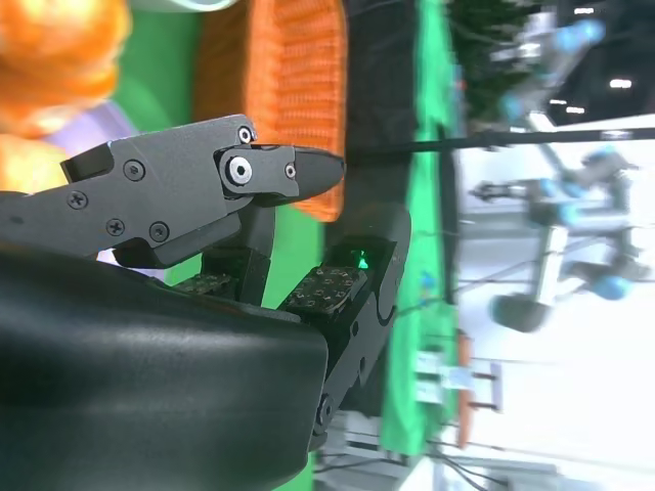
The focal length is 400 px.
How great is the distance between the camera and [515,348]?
1685 millimetres

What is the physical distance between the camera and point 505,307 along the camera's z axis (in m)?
1.349

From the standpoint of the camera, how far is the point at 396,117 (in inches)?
38.60

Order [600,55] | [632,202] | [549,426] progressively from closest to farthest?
[632,202] < [549,426] < [600,55]

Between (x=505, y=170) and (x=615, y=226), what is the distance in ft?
1.692

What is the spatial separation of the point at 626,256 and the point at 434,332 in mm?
855

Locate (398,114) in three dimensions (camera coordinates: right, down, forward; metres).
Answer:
(0.162, -0.324, 0.981)

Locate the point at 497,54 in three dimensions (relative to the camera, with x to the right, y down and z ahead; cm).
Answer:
(48.0, -55.4, 114.6)

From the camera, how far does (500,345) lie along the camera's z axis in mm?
1706

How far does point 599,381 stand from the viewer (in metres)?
1.561

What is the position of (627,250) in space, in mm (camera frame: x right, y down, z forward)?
(1033, 18, 1377)

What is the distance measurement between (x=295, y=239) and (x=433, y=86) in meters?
0.846

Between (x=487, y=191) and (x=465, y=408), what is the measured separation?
79.2cm

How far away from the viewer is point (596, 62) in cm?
445.1

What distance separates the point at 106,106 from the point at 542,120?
1590 millimetres

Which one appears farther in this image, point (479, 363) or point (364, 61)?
point (479, 363)

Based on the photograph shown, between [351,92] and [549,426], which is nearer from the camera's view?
[351,92]

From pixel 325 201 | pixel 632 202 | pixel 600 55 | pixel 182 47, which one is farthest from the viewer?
pixel 600 55

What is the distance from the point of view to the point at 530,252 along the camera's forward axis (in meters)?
1.697

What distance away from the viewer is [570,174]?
1473mm

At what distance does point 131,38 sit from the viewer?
303 millimetres

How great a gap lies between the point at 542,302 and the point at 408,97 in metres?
0.793

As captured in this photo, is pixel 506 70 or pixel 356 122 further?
pixel 506 70
